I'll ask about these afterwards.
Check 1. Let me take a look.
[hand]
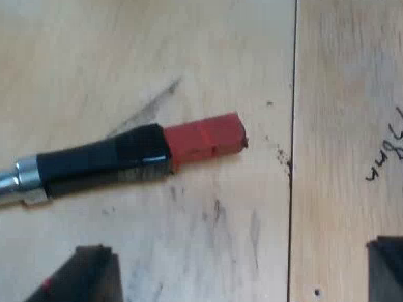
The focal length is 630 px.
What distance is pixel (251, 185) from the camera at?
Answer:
38.0cm
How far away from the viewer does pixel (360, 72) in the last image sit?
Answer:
43.8cm
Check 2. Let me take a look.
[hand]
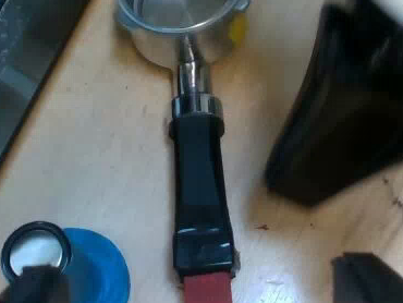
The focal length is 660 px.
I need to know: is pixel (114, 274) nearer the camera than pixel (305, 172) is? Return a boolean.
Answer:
false
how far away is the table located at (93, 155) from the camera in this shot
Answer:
31.3cm
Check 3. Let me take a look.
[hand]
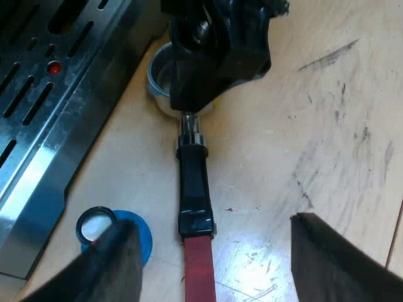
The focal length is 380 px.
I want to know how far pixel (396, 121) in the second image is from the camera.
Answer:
20.5cm
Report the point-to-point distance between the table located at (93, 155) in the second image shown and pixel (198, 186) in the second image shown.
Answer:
6.2cm
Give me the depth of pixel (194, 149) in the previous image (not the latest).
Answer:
28.7cm
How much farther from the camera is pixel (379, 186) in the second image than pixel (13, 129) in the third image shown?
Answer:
4.2cm
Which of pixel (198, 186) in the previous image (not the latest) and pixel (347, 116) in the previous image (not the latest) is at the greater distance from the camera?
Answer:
pixel (198, 186) in the previous image (not the latest)
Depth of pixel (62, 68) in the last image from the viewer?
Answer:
28.2cm
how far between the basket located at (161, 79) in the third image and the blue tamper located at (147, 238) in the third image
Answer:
13.2cm
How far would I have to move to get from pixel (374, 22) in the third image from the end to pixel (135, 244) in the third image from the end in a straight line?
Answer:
25.1cm
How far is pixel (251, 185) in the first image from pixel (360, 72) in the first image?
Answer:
12.6cm
